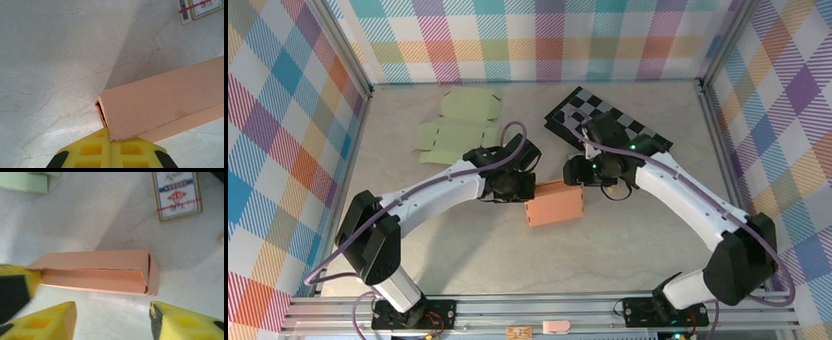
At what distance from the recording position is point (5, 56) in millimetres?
160

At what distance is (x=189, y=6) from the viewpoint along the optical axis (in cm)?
18.4

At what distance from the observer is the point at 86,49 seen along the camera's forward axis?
0.590ft

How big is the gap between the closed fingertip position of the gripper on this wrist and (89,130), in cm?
11.6

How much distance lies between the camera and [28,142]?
7.18 inches

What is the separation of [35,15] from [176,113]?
179 mm

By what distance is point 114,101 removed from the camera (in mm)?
92

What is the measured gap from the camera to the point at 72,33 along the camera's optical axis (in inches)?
6.81

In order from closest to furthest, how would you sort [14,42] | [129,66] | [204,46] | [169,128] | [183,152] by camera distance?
[169,128], [14,42], [129,66], [204,46], [183,152]

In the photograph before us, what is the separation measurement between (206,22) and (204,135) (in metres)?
0.199

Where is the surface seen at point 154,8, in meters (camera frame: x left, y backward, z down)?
(-0.063, -0.192, -0.107)

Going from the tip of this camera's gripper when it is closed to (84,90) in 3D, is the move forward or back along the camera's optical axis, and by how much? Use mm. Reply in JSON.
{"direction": "forward", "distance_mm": 95}

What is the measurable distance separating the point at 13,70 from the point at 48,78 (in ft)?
0.132

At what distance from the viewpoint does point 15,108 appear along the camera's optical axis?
0.563ft

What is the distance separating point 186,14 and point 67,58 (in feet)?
0.575

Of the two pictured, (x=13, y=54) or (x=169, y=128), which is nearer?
(x=169, y=128)

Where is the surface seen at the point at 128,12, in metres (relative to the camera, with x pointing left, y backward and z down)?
(-0.026, -0.185, -0.097)

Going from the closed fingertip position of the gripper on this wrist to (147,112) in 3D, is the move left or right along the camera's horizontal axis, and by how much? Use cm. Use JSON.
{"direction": "right", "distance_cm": 2.1}

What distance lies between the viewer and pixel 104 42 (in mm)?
184

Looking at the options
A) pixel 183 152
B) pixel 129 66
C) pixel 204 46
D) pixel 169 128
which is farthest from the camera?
pixel 183 152

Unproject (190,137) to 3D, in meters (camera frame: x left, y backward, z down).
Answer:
(-0.146, -0.247, 0.097)

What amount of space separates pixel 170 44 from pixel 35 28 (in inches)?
7.36

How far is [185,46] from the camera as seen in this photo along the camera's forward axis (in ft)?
0.700

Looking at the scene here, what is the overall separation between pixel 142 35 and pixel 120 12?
43 mm

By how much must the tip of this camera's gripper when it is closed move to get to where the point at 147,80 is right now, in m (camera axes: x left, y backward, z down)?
(-0.028, -0.012, -0.039)

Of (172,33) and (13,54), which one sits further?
(172,33)

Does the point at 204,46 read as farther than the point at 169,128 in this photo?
Yes
